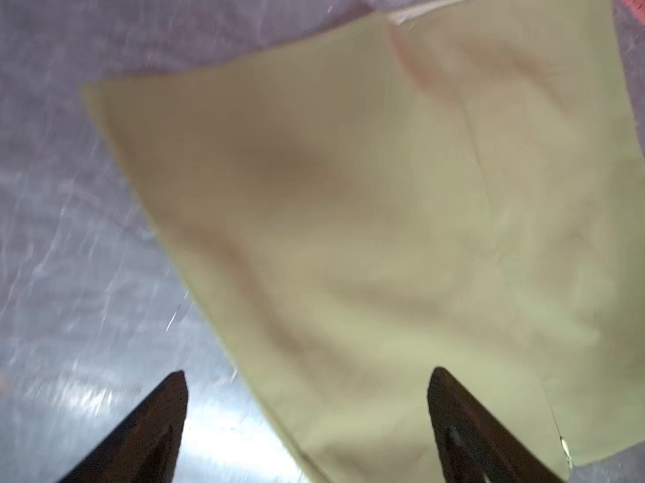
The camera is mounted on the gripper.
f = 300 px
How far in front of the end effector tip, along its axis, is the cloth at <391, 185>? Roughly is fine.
About 15 cm.

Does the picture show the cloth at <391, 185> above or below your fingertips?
Above.

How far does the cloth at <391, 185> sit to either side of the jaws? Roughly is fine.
6 cm right.

